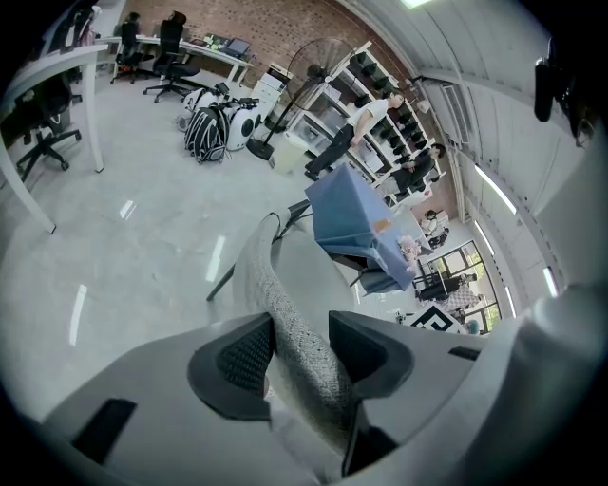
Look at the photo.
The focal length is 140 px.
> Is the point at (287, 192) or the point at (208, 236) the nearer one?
The closer one is the point at (208, 236).
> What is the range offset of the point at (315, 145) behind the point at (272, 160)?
Just about 0.71 m.
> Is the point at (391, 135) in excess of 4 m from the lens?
No.
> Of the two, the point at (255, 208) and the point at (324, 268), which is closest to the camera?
The point at (324, 268) is closest.
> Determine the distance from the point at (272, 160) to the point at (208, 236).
Estimated: 1.13 m.
